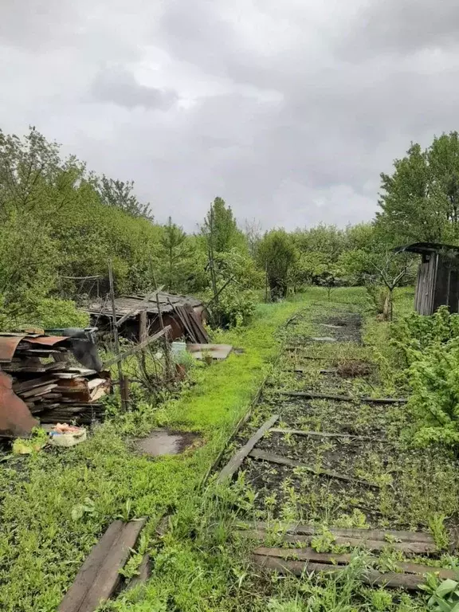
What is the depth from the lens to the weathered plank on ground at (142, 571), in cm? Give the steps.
Edges: (148, 554), (130, 588)
Actual size parallel to the image plane ≈ 31.2 cm
Size in pixels = √((148 − 130)² + (588 − 554)²) = 38 px
Focal length ≈ 400 px
Depth = focal length × actual size ÷ size in pixels = 400 × 31.2 ÷ 38 = 328.4 cm
